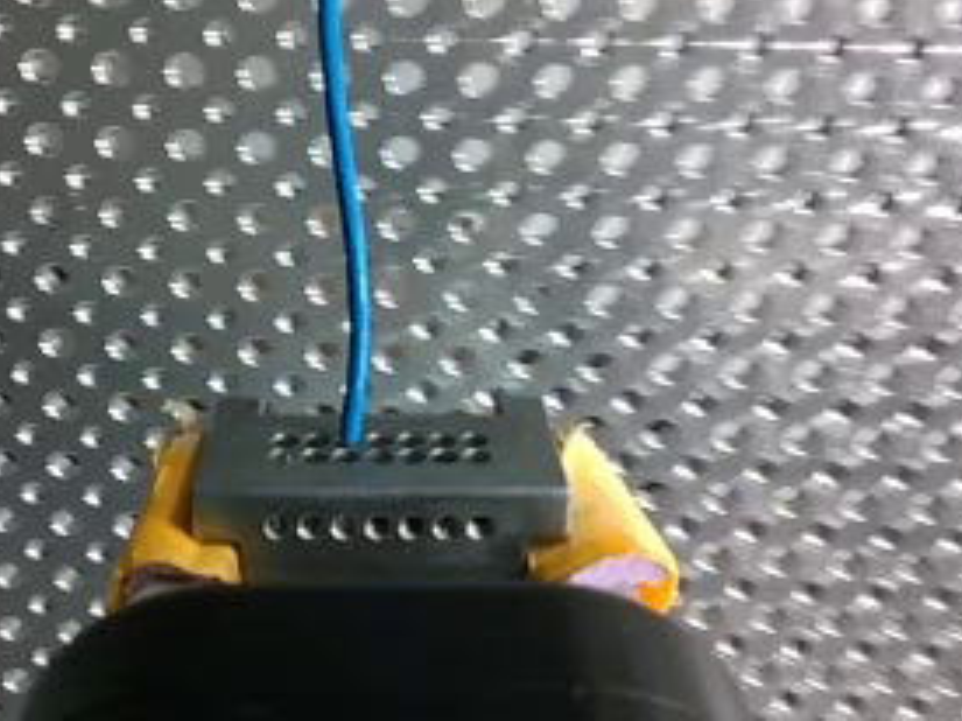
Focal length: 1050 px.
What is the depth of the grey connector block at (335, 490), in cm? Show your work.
Real size ≈ 4.1 cm
Endpoints: (194, 490), (564, 490)
Size in pixels = 564 − 194 = 370 px
Distance from the camera = focal length × real size ÷ size in pixels = 1050 × 4.1 ÷ 370 = 11.6 cm
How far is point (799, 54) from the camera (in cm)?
27.4
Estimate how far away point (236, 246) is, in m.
0.30
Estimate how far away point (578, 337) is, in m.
0.30
